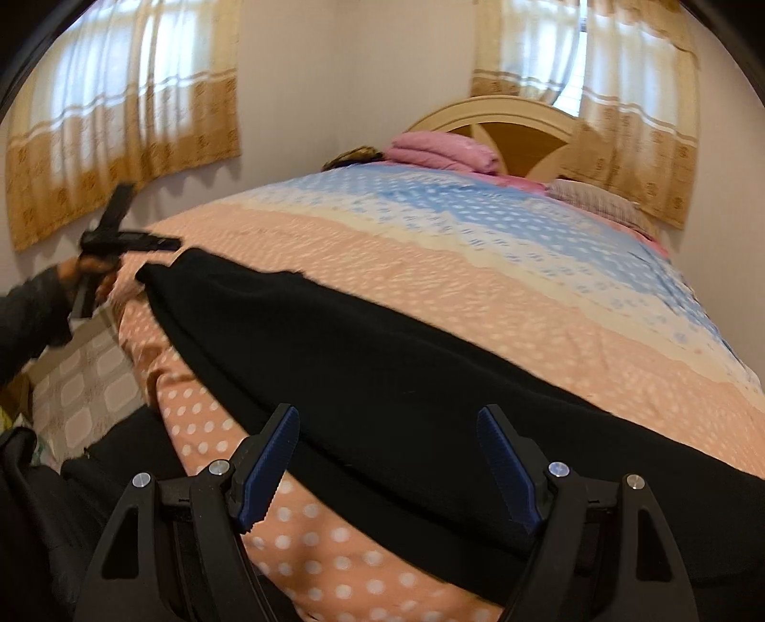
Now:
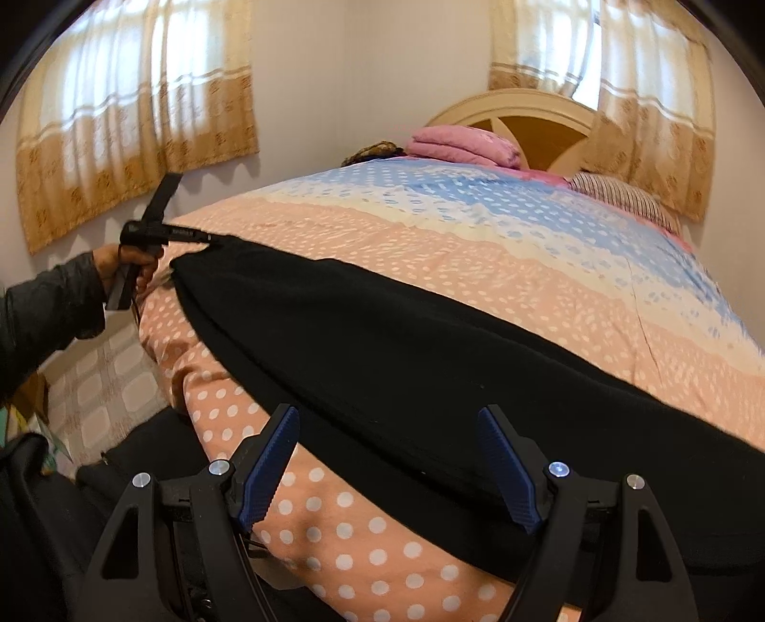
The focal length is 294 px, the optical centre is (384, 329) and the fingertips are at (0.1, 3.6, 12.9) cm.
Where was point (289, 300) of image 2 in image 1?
[249, 307]
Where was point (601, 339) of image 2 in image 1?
[547, 347]
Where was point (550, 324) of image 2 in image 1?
[493, 332]
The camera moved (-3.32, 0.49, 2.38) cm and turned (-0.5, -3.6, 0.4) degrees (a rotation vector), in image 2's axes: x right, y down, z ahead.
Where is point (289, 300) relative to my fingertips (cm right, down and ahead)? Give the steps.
Same point in image 1: (249, 307)
Lens distortion: too large to triangulate
Estimated depth ≈ 27.3 cm
Right of the camera ≈ -9.2 cm
Down from the camera ≈ -2.9 cm
Offset = (right, down, depth) - fingertips = (-9.2, -2.9, 27.3) - (0.1, 3.6, 12.9) = (-9.3, -6.5, 14.4) cm
Between the fingers? no
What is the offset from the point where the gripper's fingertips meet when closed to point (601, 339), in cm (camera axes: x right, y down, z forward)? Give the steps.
Same point in image 1: (547, 347)
Lens distortion: too large to triangulate
Estimated depth ≈ 24.0 cm
Right of the camera ≈ 22.1 cm
Down from the camera ≈ 1.0 cm
Offset = (right, down, depth) - fingertips = (22.1, 1.0, 24.0) - (0.1, 3.6, 12.9) = (22.0, -2.6, 11.1) cm
Between the fingers? no
